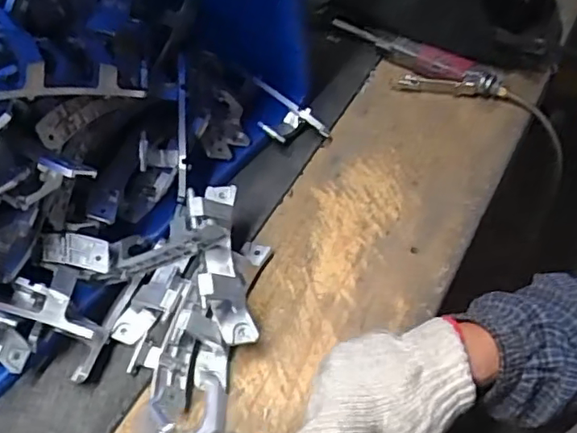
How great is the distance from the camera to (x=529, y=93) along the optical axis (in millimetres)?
688

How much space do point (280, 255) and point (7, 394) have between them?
28.3 cm

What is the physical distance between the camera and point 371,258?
23.11 inches

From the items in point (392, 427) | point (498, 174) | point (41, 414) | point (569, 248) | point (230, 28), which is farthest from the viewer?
point (569, 248)

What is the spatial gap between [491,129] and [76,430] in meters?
0.524

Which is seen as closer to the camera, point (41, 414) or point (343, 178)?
point (41, 414)

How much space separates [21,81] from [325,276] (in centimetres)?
32.1

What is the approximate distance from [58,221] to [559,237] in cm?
131.4

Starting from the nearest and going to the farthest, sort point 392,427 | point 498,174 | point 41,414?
point 392,427 < point 41,414 < point 498,174

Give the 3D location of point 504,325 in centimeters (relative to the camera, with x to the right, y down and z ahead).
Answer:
(15.8, 8.0, 43.4)

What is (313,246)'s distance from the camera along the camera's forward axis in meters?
0.602

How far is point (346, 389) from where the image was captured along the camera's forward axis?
39.0 cm

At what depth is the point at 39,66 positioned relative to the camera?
496mm

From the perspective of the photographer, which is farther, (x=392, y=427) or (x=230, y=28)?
(x=230, y=28)

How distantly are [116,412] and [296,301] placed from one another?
187mm

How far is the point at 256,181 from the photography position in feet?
2.134

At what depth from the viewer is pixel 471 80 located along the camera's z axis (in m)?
0.686

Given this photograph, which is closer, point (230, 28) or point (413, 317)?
point (413, 317)

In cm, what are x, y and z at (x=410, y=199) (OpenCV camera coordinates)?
(12.7, -1.8, 62.1)

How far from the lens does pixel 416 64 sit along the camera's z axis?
2.354 ft

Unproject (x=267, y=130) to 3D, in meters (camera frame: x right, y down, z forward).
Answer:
(-0.023, -0.096, 0.661)

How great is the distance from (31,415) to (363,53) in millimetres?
549

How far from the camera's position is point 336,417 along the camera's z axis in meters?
0.384
